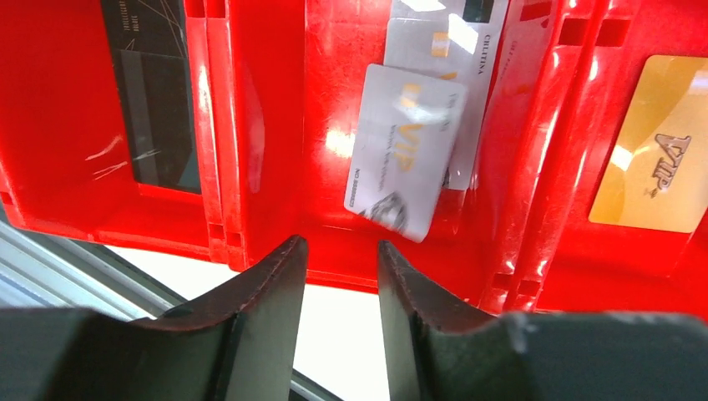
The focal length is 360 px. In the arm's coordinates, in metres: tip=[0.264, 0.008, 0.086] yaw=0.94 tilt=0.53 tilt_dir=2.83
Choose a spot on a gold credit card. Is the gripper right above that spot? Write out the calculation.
Gold credit card: at (652, 194)
Going straight down, the gripper lands at: (367, 186)
Offset right in the picture ≈ 0.151 m
Offset up in the picture ≈ 0.007 m (as if seen from straight overhead; perspective puts the point's pixel below the landing spot)
Picture right, in the arm's axes = (cos(yaw), sin(yaw)) = (cos(0.94), sin(0.94)) = (0.590, 0.808)
Picture up, in the arm's axes = (-sin(yaw), cos(yaw)) = (-0.808, 0.590)
Move = offset right × picture right + offset up × picture up = 0.151 × (0.590, 0.808) + 0.007 × (-0.808, 0.590) = (0.083, 0.126) m
Goal = tip + move = (0.264, 0.008) + (0.083, 0.126) = (0.347, 0.134) m
Distance to move = √(0.083² + 0.126²) = 0.151 m
Lined up (within 0.02 m)? 0.151 ≥ 0.02, so no
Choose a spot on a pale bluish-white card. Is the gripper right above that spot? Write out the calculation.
Pale bluish-white card: at (412, 102)
Going straight down, the gripper lands at: (367, 186)
Offset right in the picture ≈ 0.023 m
Offset up in the picture ≈ 0.050 m
Picture right, in the arm's axes = (cos(yaw), sin(yaw)) = (cos(0.94), sin(0.94)) = (0.590, 0.808)
Picture up, in the arm's axes = (-sin(yaw), cos(yaw)) = (-0.808, 0.590)
Move = offset right × picture right + offset up × picture up = 0.023 × (0.590, 0.808) + 0.050 × (-0.808, 0.590) = (-0.027, 0.048) m
Goal = tip + move = (0.264, 0.008) + (-0.027, 0.048) = (0.237, 0.056) m
Distance to move = √((-0.027)² + 0.048²) = 0.055 m
Lined up (within 0.02 m)? 0.055 ≥ 0.02, so no
